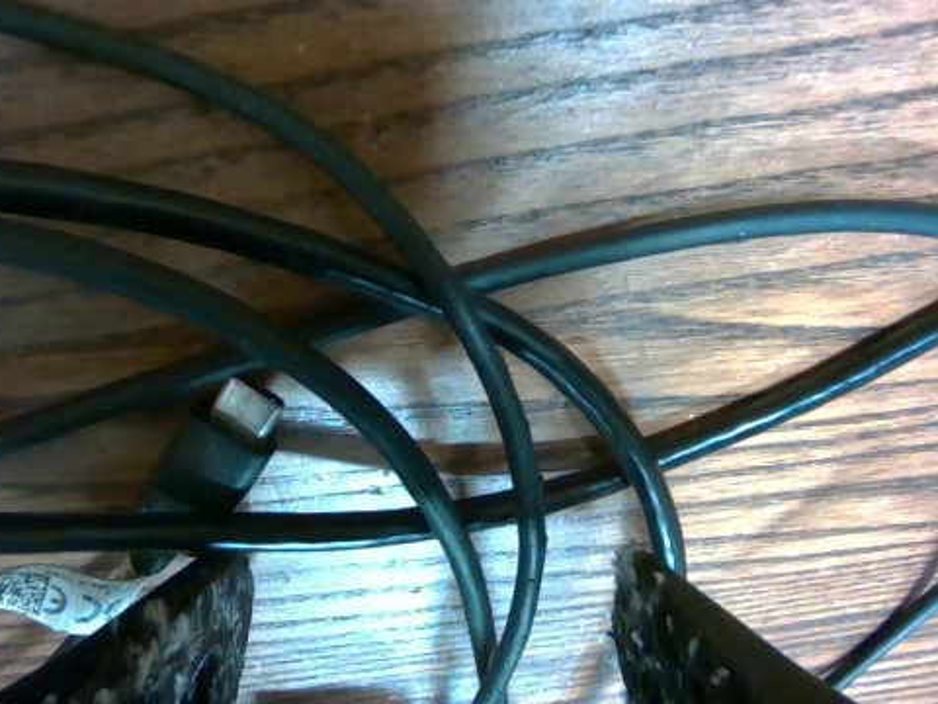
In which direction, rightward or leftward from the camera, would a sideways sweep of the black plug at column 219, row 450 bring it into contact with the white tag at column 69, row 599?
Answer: leftward
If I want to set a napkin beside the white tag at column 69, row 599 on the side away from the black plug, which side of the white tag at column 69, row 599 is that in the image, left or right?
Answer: left
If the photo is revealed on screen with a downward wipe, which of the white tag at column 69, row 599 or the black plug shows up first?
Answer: the black plug
